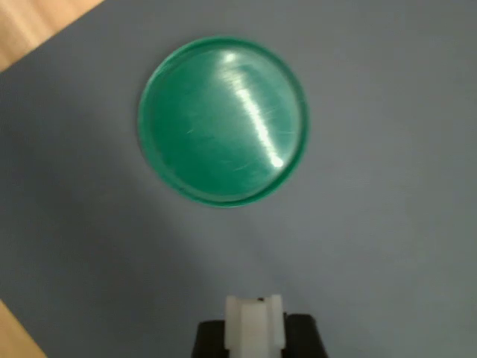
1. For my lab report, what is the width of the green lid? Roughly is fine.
about 9 cm
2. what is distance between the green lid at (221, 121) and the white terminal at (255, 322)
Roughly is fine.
about 15 cm
